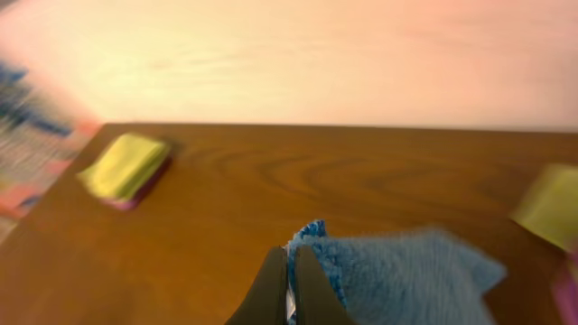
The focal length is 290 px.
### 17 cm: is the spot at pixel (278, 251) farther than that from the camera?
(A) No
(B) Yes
A

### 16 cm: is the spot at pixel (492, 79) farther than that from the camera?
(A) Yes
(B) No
A

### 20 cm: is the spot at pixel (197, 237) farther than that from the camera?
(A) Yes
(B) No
A

